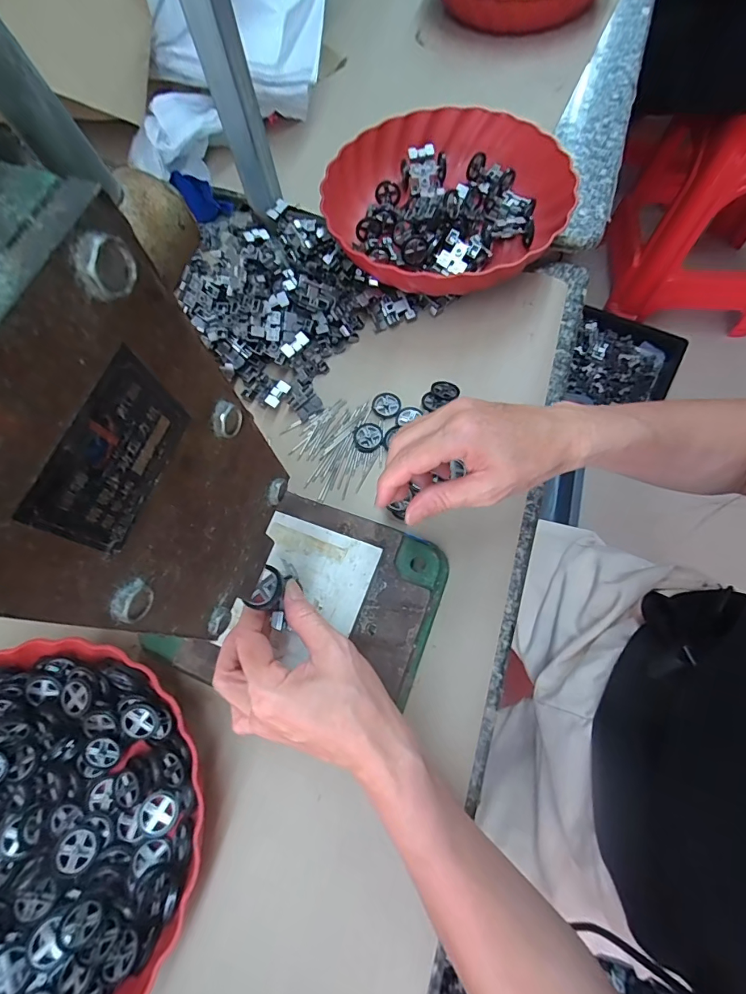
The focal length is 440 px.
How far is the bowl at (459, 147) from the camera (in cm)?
46.1
